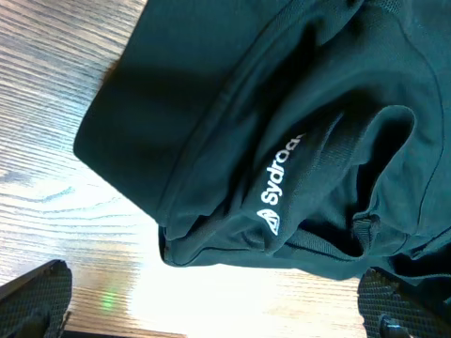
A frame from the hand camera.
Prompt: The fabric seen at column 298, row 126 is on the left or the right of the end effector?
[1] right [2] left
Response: 1

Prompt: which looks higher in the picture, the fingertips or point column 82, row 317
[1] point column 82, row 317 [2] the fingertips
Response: 2

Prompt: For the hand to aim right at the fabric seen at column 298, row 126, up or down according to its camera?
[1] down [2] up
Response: 2

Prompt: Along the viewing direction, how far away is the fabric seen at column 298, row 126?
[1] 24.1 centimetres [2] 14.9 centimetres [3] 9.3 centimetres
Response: 2

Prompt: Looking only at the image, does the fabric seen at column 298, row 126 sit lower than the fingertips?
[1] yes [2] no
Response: 2

